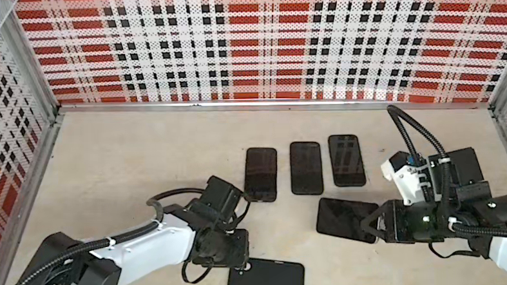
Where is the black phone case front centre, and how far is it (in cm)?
(306, 173), 110.3 cm
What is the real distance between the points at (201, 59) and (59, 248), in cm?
76.3
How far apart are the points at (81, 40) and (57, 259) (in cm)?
75.7
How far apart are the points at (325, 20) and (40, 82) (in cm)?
70.8
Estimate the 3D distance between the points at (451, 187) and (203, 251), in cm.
36.4
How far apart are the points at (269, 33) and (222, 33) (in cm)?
11.2
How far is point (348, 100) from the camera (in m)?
1.280
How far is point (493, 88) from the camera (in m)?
1.235
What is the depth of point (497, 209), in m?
0.592
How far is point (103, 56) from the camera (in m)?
1.162
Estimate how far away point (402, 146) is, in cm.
75.4
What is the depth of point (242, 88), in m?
1.273
